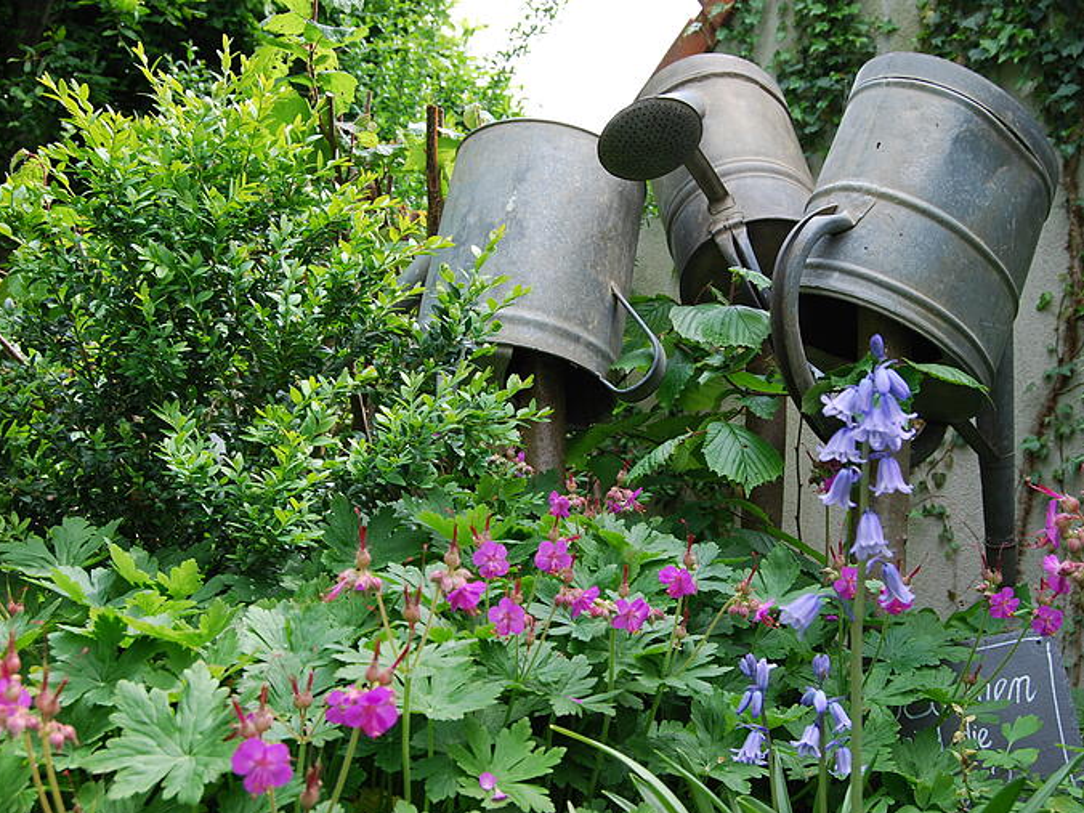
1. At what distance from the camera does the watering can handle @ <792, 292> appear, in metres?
1.40m
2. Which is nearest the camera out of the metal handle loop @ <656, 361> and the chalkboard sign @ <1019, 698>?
The chalkboard sign
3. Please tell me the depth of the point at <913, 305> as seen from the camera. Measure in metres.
1.45m
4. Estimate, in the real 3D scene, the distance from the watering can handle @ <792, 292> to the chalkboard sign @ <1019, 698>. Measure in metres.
0.46m
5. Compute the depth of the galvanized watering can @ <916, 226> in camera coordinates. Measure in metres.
1.46m
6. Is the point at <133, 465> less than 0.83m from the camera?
No
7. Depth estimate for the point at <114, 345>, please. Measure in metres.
1.36m
